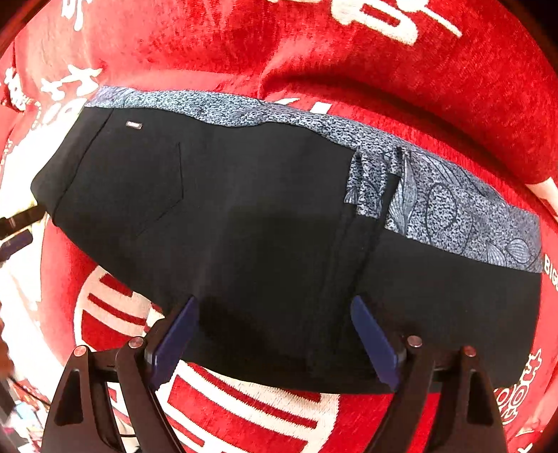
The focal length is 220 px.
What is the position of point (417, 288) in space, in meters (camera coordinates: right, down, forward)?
(0.084, 0.036, 0.109)

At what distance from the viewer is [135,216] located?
16.0cm

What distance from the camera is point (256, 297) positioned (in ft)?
0.413

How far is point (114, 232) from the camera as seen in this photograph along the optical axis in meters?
0.158

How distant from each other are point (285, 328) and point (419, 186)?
0.121 meters

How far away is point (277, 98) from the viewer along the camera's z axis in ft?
0.685

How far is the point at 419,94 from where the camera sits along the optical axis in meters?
0.134

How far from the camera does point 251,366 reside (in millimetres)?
118

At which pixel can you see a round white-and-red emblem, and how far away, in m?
[215, 398], 0.127 m

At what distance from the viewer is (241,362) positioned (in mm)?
119

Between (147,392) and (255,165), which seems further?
(255,165)

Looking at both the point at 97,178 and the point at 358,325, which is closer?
the point at 358,325

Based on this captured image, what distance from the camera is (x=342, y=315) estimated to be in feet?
0.376

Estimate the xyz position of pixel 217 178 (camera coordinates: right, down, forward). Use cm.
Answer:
(-4.5, -3.6, 15.5)

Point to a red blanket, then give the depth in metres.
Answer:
[386,85], 0.145 metres

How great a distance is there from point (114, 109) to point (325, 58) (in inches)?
9.74

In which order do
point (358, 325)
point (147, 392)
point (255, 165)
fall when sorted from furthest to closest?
point (255, 165)
point (358, 325)
point (147, 392)

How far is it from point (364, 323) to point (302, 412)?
0.101m

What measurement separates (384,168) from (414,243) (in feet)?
0.169
